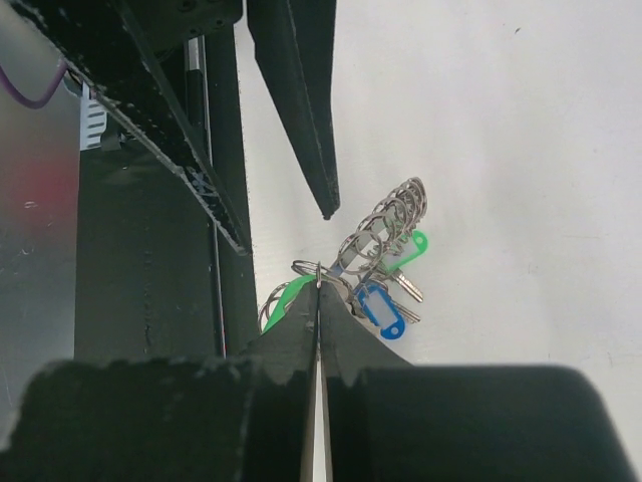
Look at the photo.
I want to know how far pixel x=149, y=330 is from pixel x=564, y=86. (Unit: metres) Just the number.
Answer: 0.421
From the camera's point of view, is pixel x=438, y=145 more than 0.6 metres away?
Answer: No.
how far pixel x=88, y=400 from pixel x=498, y=318
(Unit: metres) Just the number.
Answer: 0.322
Camera-to-pixel x=88, y=400 range? (Unit: metres) Just the number.
Answer: 0.032
How far does pixel x=192, y=288 lie from the point of view of this shot? (Unit: metres) Just the number.
Answer: 0.339
